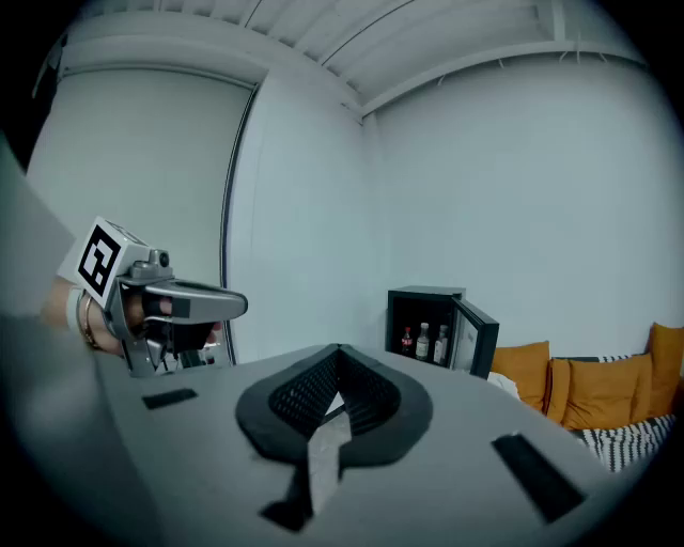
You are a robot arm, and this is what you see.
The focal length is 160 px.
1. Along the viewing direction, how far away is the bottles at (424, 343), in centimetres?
The bottles at (424, 343) sits about 76.7 cm away.
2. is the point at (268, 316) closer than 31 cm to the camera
no
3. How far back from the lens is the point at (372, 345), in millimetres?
Its depth is about 1273 mm.
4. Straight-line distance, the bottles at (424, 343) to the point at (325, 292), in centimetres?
About 65.0 cm, straight-line.
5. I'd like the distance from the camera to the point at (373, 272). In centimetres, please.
128.3 cm.
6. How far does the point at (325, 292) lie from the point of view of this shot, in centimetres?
Approximately 100.7 cm.
